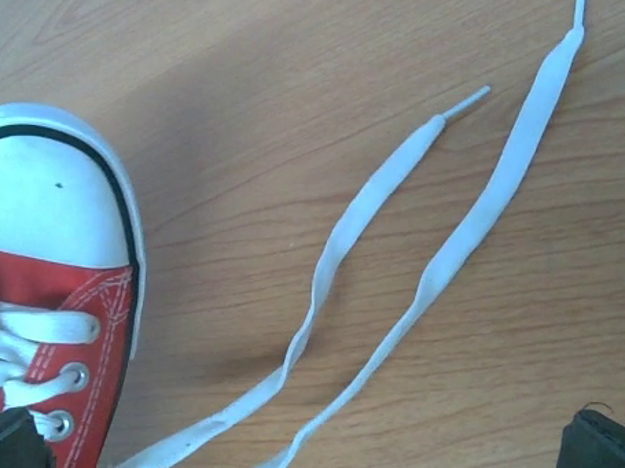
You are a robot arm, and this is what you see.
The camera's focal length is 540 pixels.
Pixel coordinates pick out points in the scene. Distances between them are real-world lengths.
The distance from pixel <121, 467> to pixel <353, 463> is 3.6 inches.
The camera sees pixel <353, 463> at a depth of 7.6 inches.
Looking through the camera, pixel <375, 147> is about 8.7 inches away.
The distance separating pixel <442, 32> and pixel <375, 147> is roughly 2.1 inches.
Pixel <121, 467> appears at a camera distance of 8.1 inches.
